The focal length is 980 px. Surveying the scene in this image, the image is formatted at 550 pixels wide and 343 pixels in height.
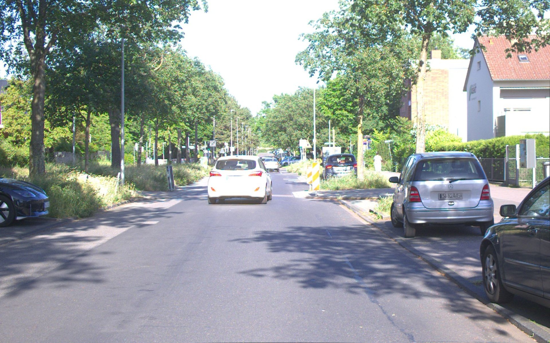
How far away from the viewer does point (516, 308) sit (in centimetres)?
996

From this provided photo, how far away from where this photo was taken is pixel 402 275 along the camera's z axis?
1281cm

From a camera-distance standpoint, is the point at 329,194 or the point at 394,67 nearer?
the point at 329,194

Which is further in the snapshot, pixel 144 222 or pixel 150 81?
pixel 150 81

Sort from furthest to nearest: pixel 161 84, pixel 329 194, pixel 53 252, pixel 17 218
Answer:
pixel 161 84, pixel 329 194, pixel 17 218, pixel 53 252

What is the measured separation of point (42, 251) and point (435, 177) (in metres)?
7.12

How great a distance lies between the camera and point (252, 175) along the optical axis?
28826 millimetres

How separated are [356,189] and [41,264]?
25.8 metres

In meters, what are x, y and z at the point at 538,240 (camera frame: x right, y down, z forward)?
(2.37, 0.64, 8.78)

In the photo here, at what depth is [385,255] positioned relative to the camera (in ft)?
51.0

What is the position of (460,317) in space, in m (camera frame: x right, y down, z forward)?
(1.84, 1.46, 9.61)

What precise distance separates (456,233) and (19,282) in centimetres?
947

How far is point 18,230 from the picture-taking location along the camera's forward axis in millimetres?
20108

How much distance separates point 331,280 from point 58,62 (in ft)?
99.8

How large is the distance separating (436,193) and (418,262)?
3729 mm

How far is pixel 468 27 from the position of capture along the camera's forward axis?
25.4 meters

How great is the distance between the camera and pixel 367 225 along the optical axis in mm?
21280

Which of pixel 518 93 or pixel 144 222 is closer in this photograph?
pixel 144 222

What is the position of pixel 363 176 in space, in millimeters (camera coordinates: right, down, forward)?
(3935, 383, 42597)

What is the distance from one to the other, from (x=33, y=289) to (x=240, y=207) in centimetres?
1578

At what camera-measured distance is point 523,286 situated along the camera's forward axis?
9.34 m

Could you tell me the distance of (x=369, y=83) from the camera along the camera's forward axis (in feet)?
128

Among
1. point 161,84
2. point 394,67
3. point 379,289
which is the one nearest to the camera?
point 379,289
